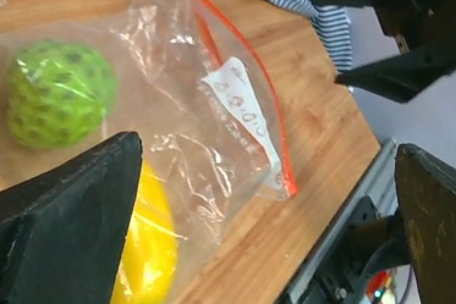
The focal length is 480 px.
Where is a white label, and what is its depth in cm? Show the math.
Location: (229, 81)
Edges: (220, 68), (280, 167)
Span in pixels = sqrt((280 - 220)^2 + (167 - 68)^2) = 116 px
Physical span ≈ 10.2 cm
Depth = focal length * physical span / span in pixels = 480 * 10.2 / 116 = 42.2 cm
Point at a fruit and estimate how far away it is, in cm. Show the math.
Location: (60, 81)
Edges: (9, 94), (115, 94)
Span in pixels = 115 - 9 = 106 px
Physical span ≈ 6.6 cm
Depth = focal length * physical span / span in pixels = 480 * 6.6 / 106 = 29.9 cm
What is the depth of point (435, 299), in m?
0.109
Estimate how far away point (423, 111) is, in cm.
85.1
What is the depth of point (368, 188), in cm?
72.4
